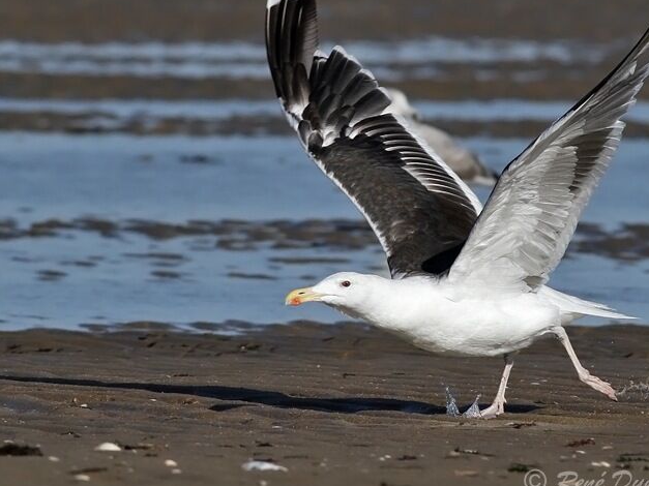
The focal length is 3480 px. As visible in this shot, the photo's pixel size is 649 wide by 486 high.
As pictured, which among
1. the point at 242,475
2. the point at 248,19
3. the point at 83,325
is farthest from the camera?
the point at 248,19

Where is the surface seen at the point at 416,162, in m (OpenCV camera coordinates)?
(0.54, -0.47, 20.53)

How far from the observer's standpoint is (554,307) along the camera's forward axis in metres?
18.0

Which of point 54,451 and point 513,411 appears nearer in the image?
point 54,451

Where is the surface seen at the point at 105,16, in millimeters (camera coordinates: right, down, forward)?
(-4574, -4735, 72469)

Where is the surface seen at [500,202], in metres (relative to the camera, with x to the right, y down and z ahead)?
(0.86, -0.20, 17.05)

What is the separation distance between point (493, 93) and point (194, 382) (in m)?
32.9

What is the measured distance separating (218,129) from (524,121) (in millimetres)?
4646

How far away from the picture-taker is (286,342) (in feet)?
73.0

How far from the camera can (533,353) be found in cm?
2188

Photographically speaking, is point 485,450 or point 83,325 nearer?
point 485,450

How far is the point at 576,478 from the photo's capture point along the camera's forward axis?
1400 cm

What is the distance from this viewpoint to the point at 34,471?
1356 centimetres

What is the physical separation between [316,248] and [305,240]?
71 centimetres

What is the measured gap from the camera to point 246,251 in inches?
1119

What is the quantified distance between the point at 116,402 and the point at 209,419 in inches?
35.3

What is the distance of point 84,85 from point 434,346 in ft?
112

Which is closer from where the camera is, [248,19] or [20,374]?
[20,374]

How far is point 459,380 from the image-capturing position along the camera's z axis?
20.1 metres

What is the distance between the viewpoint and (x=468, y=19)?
74.6 m

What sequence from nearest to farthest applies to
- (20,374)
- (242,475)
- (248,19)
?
(242,475)
(20,374)
(248,19)

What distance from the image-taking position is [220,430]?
16.1 metres

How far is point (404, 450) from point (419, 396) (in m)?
3.94
